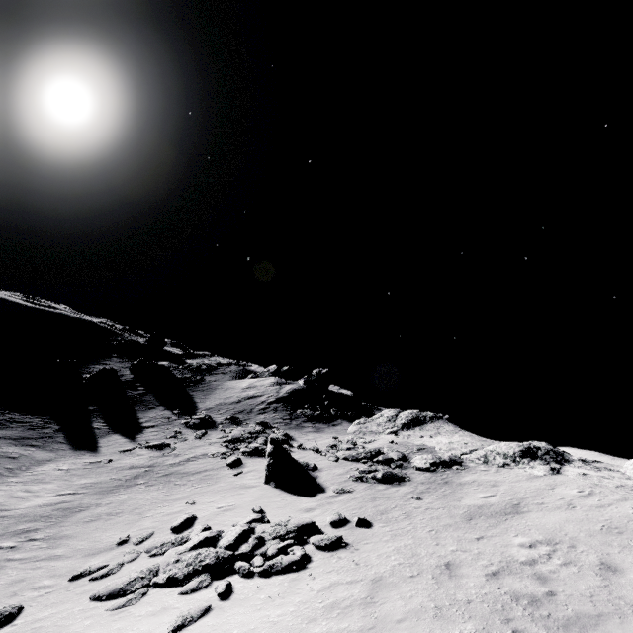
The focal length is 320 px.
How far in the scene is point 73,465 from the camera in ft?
70.3

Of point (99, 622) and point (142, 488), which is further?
point (142, 488)

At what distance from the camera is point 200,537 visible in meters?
11.6

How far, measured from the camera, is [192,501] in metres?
16.3

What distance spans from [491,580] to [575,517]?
6191 millimetres

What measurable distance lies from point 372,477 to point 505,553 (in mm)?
7948

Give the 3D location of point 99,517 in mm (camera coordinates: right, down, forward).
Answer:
(-10257, 9509, 14953)

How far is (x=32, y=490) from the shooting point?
57.5ft

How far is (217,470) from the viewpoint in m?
21.0

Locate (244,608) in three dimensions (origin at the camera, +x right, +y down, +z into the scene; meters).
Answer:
(-1.79, 7.31, 7.92)

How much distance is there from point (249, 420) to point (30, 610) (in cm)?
2236

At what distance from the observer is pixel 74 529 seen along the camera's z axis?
13852 mm

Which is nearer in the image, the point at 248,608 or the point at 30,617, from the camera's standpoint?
the point at 248,608

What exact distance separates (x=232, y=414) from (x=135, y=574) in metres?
23.2

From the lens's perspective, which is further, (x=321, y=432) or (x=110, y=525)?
(x=321, y=432)

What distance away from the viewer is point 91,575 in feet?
35.4

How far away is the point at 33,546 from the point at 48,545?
0.53 m

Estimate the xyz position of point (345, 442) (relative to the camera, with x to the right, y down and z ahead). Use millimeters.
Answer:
(2213, 9562, 24000)

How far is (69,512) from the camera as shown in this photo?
50.0ft

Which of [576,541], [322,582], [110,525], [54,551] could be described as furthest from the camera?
[110,525]

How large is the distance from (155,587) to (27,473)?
1670 cm

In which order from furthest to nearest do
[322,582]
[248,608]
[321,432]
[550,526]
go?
[321,432] > [550,526] > [322,582] > [248,608]

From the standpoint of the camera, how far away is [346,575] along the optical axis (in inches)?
349
